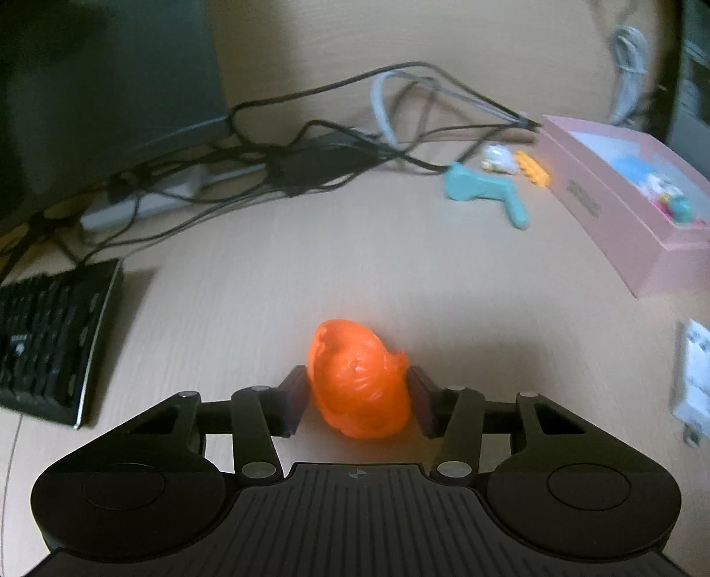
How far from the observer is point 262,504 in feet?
0.17

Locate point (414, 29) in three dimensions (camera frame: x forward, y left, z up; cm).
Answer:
(26.5, -6.3, 27.9)

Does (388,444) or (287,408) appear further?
(388,444)

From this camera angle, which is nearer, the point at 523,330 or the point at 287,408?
the point at 287,408

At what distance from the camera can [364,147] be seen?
29.1 cm

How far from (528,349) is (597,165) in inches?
6.67

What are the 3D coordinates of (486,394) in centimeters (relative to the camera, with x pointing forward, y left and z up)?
(15.5, -6.7, -5.3)

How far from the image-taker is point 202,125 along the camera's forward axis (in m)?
0.20

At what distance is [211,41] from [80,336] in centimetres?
22.1

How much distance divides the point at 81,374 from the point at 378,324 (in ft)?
0.65

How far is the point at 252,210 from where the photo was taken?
29.6 centimetres

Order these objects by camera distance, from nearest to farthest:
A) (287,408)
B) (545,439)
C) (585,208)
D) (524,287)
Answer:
(545,439) → (287,408) → (524,287) → (585,208)

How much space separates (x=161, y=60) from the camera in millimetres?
160

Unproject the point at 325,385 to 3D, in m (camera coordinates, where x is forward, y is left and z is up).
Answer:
(0.127, 0.012, -0.037)

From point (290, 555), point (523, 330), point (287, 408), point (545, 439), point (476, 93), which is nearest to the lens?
point (290, 555)

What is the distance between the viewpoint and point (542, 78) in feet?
0.97

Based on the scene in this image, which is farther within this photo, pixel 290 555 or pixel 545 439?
pixel 545 439

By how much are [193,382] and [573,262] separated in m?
0.28

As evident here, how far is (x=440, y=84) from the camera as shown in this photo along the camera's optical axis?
0.30 meters

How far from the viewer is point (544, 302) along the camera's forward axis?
190mm

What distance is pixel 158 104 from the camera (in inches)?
7.18

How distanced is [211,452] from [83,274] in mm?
182

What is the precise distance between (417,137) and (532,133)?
154mm
